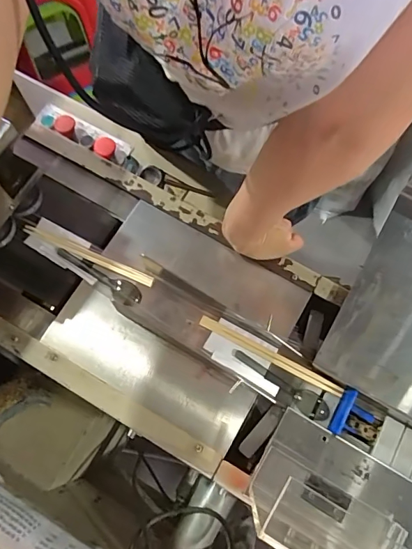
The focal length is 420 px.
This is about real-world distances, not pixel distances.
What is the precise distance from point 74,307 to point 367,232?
119.6 cm

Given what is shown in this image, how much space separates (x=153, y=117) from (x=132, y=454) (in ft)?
3.05

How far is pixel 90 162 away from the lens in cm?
62.5

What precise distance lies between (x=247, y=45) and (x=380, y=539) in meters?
0.48

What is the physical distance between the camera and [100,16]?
0.55 meters

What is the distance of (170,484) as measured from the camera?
1.10m

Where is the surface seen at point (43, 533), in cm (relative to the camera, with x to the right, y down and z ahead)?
(-19.0, 30.3, 47.4)

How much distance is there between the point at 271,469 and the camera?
454mm

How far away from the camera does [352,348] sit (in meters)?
0.51

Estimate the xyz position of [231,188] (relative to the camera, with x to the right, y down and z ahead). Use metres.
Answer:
(0.043, -0.150, 0.753)

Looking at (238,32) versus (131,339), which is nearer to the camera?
(238,32)

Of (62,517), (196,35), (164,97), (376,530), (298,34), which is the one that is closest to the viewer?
(298,34)

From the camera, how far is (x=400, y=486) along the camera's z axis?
18.38 inches

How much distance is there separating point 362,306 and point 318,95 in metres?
0.30

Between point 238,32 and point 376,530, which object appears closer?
point 238,32

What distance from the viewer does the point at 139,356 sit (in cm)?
52.8

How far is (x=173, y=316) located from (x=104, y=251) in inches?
5.24

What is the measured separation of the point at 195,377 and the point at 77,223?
10.40 inches

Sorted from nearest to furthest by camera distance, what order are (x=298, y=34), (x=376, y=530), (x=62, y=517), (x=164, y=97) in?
(x=298, y=34) < (x=376, y=530) < (x=164, y=97) < (x=62, y=517)

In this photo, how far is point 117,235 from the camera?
1.920 feet

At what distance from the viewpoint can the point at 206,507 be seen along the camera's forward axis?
604mm

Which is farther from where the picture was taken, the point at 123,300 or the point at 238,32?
the point at 123,300

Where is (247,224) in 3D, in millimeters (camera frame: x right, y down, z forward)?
(48, -57, 493)
